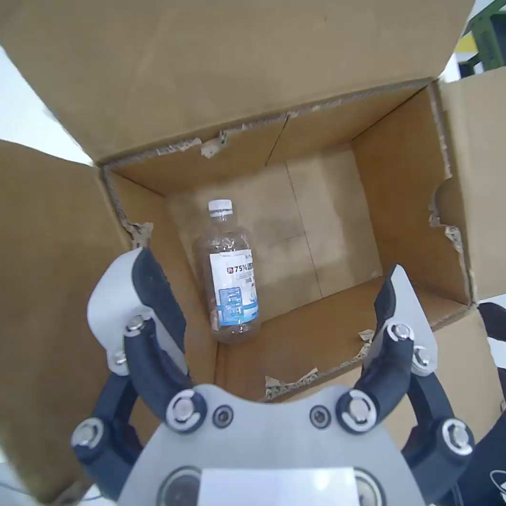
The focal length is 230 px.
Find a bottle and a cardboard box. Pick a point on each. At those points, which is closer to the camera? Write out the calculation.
Bottle: pixel (226, 253), depth ~ 28.1 cm
Cardboard box: pixel (456, 181), depth ~ 22.1 cm
Depths: 22.1 < 28.1
Answer: cardboard box
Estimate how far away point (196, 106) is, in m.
0.154
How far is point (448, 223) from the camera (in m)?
0.240
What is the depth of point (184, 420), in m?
0.055
